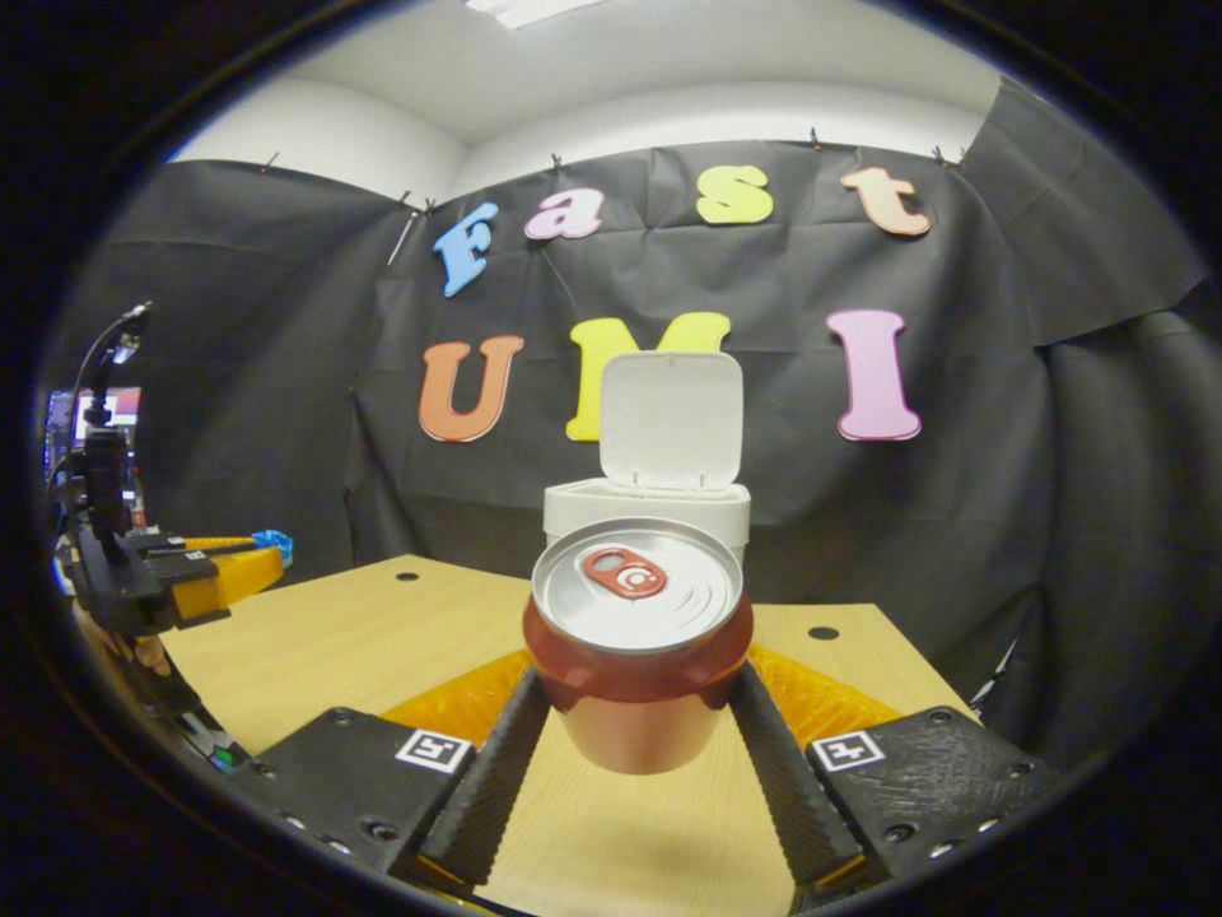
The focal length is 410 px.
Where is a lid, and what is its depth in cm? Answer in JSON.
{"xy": [670, 390], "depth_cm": 52.2}
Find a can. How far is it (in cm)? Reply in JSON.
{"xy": [635, 606], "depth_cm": 10.2}
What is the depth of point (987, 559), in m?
0.597
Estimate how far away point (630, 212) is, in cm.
85.0
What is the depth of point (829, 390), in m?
0.703
